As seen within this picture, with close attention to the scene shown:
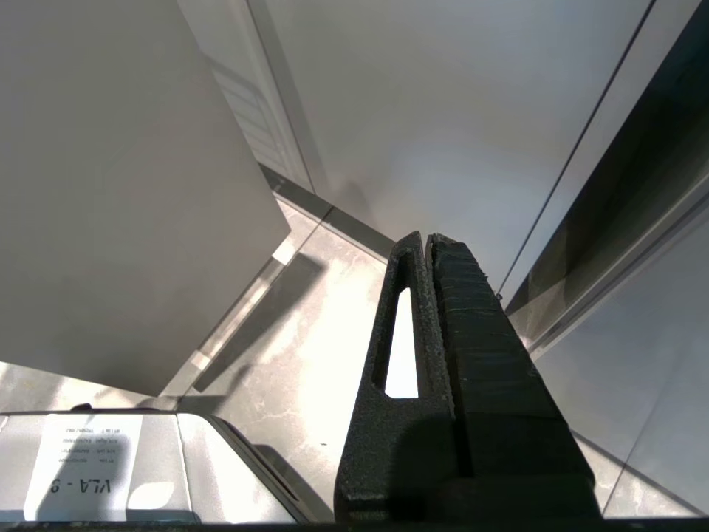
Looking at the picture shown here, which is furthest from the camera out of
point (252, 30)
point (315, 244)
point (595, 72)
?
point (315, 244)

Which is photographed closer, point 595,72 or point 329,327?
point 595,72

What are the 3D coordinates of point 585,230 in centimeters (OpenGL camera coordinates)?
(22.0, 3.4, -43.7)

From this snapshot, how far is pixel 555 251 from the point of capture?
1.631 ft

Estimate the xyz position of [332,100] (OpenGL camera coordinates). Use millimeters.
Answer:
(-22, 172, -498)

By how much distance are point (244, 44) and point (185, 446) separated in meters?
0.422

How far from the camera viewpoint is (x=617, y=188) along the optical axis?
0.368 meters

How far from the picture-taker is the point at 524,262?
545 mm

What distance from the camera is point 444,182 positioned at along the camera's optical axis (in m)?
0.502

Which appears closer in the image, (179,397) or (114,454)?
(114,454)

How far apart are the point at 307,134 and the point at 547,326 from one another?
1.209 feet

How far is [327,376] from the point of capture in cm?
77.0

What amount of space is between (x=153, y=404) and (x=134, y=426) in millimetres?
302

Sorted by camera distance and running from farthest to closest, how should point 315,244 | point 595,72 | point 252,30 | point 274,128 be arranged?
point 315,244, point 274,128, point 252,30, point 595,72

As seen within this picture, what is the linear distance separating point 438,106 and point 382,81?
0.189 ft

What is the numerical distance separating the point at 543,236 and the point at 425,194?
0.144 meters

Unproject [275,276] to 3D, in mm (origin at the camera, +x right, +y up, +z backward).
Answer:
(-137, -19, -843)

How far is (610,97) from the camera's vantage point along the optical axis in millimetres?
294

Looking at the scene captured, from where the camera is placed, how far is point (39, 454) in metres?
0.511

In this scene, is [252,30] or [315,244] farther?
[315,244]

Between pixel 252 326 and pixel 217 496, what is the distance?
0.365 meters

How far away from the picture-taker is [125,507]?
475 mm

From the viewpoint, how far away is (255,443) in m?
0.749
